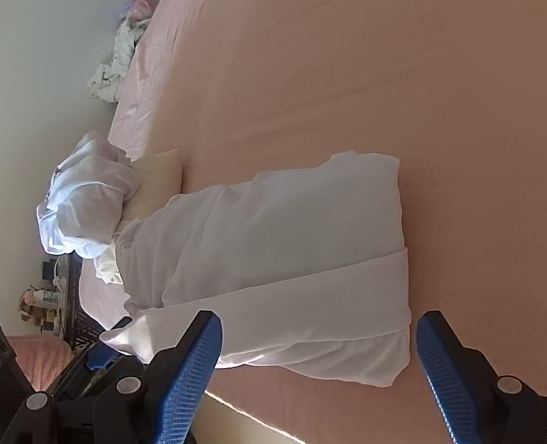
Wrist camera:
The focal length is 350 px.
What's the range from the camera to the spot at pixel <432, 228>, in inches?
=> 6.4 in, roughly.
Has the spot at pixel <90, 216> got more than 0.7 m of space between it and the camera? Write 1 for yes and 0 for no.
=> 0
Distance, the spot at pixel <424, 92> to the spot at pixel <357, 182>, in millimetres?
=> It's about 83 mm.
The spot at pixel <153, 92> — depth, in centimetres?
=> Close to 63.4 cm.
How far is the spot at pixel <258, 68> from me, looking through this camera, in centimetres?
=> Its depth is about 33.2 cm.
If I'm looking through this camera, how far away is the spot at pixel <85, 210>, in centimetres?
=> I'd estimate 31.4 cm.
